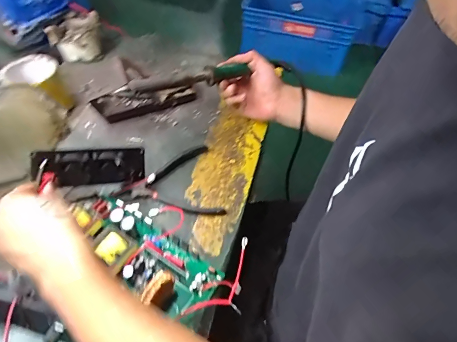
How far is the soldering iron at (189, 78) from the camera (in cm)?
50.4
